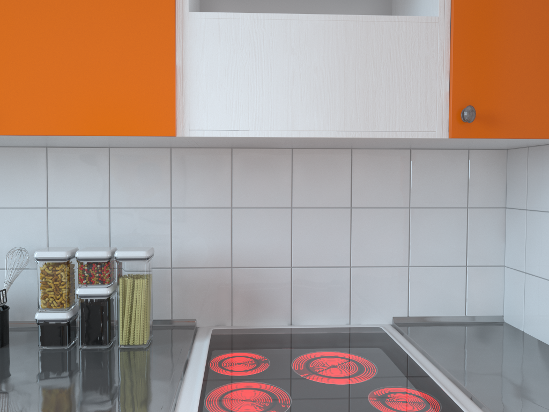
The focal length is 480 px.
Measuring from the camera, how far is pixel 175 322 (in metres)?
1.47

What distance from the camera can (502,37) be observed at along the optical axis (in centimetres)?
113

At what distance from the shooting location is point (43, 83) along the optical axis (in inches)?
42.6

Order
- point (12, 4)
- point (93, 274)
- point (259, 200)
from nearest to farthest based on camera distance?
point (12, 4)
point (93, 274)
point (259, 200)

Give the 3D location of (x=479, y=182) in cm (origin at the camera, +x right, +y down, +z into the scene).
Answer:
(70, -6, 151)

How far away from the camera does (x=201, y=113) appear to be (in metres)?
1.11

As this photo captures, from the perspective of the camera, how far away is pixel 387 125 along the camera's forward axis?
3.72ft

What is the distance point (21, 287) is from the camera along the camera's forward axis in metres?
1.45

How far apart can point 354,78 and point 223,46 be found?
32 centimetres

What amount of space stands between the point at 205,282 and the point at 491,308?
3.01ft

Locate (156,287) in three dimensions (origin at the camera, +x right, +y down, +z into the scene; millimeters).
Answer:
(-322, 268, 1472)

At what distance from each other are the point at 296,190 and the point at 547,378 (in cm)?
80

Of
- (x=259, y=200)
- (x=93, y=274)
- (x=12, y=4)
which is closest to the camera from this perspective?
(x=12, y=4)

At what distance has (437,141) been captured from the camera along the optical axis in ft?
4.01

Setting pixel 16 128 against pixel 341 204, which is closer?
pixel 16 128

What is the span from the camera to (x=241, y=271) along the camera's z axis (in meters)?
1.48

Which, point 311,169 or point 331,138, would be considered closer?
point 331,138

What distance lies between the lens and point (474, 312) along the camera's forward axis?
4.99 ft

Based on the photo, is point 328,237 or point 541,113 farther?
point 328,237

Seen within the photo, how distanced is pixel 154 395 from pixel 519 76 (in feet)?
3.61

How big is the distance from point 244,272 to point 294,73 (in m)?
0.65

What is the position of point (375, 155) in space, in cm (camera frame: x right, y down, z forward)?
(36, -14, 149)

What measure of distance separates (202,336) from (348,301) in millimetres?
468
